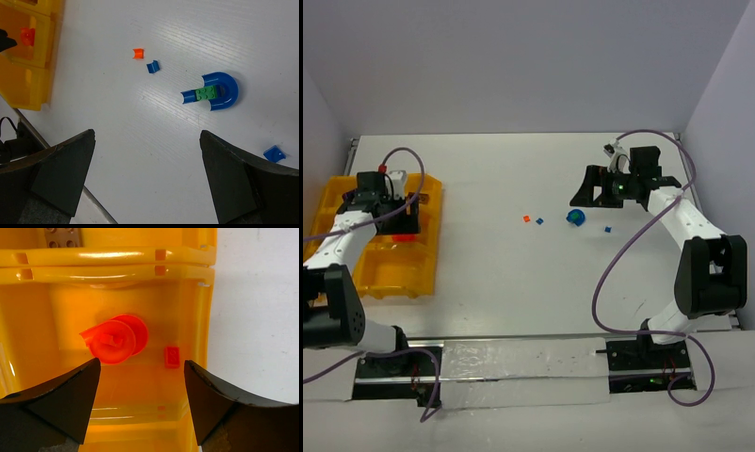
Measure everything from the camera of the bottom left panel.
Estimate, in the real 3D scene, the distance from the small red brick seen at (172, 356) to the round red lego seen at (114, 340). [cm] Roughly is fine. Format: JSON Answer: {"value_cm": 7}
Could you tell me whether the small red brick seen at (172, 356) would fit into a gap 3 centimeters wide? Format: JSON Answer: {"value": true}
